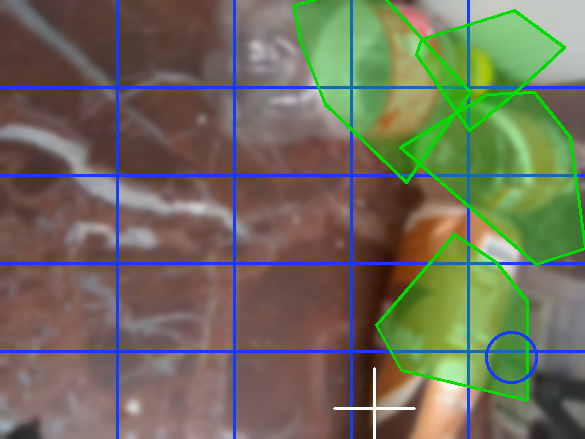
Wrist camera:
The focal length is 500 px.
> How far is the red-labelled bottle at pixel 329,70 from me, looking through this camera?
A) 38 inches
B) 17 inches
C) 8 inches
C
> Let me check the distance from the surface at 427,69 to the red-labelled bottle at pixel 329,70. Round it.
2 inches
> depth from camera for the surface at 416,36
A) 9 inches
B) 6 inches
A
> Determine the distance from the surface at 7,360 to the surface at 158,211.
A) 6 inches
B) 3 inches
B
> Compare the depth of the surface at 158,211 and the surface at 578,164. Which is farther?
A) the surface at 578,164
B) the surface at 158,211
A
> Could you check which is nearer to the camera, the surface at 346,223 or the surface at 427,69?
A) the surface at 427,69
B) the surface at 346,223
A
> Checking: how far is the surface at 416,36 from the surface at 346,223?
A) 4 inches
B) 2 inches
A
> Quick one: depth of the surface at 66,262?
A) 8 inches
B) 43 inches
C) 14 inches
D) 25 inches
A
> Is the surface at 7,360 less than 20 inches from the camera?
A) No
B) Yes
B
